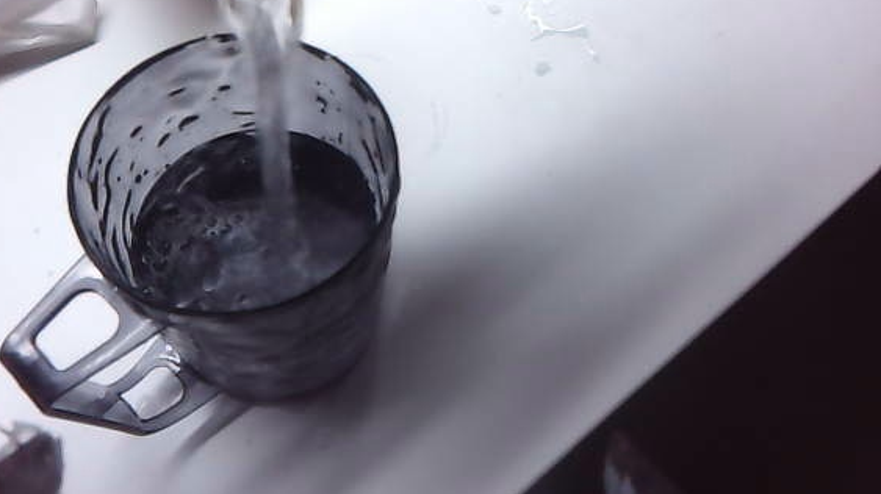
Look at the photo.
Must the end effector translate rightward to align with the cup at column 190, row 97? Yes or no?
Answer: no
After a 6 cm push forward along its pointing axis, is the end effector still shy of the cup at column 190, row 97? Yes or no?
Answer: yes
